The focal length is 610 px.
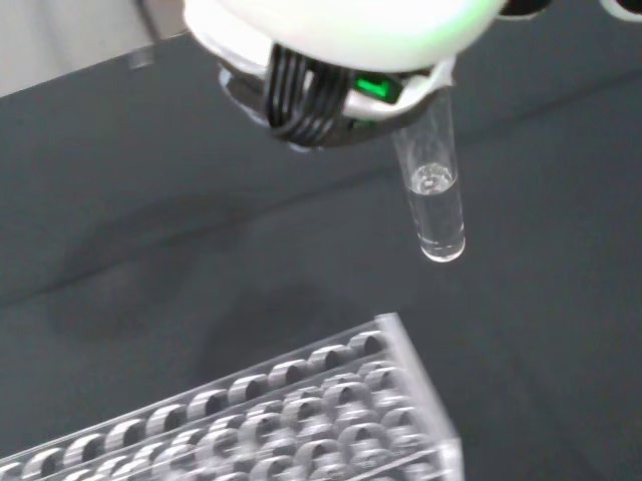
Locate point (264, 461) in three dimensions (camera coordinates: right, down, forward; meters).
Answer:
(-0.036, 0.132, 0.370)

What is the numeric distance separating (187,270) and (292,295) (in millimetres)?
95

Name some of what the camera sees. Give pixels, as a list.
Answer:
- test tube [434, 189]

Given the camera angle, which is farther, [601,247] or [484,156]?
[484,156]

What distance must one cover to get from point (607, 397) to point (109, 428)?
291mm

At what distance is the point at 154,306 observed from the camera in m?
0.479

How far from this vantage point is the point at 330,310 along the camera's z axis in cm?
44.7

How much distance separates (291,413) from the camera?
0.381 meters

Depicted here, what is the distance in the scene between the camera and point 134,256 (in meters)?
0.518

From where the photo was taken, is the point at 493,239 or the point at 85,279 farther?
the point at 85,279

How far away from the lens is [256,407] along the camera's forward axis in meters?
0.381

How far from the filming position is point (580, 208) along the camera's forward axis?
46.5 centimetres

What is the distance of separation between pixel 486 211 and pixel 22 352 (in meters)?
0.373

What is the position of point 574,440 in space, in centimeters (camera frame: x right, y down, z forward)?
(14.5, 11.6, 35.9)

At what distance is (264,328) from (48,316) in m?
0.181

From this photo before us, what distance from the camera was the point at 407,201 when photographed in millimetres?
501

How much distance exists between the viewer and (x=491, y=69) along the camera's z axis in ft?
1.937

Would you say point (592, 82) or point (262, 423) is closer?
point (262, 423)
